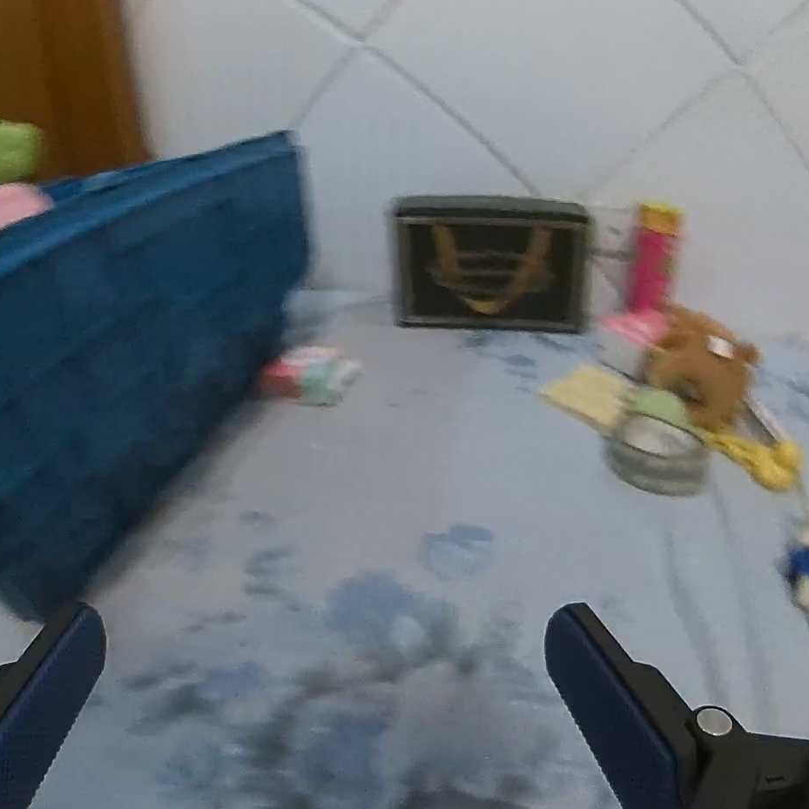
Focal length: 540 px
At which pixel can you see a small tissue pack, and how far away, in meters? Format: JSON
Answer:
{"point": [311, 372], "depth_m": 0.620}
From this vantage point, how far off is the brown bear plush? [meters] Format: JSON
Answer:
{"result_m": 0.450}
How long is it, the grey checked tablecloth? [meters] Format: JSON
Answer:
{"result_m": null}
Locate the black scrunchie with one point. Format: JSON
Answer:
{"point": null}
